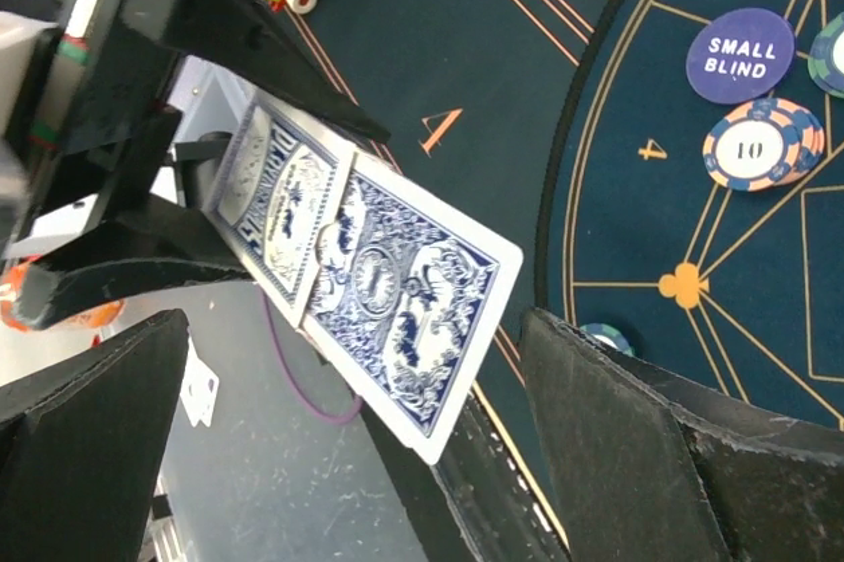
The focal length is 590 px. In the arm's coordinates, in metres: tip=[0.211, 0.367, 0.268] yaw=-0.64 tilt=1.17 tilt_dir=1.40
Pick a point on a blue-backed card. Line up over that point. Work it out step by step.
Blue-backed card: pixel (416, 276)
Spot straight below the gripper: (403, 349)
Gap right in the image ≈ 0.006 m
Gap up in the image ≈ 0.020 m
Image right, in the arm's axes = (cos(yaw), sin(yaw)) = (cos(-0.64), sin(-0.64)) = (0.802, -0.597)
Image up, in the arm's axes = (-sin(yaw), cos(yaw)) = (0.597, 0.802)
Move = gap right × image right + gap up × image up = 0.006 × (0.802, -0.597) + 0.020 × (0.597, 0.802) = (0.017, 0.012) m
Goal = tip + move = (0.211, 0.367) + (0.017, 0.012) = (0.228, 0.379) m
Length of the move = √(0.017² + 0.012²) = 0.021 m
Already lined up (within 0.02 m)? 0.021 ≥ 0.02, so no
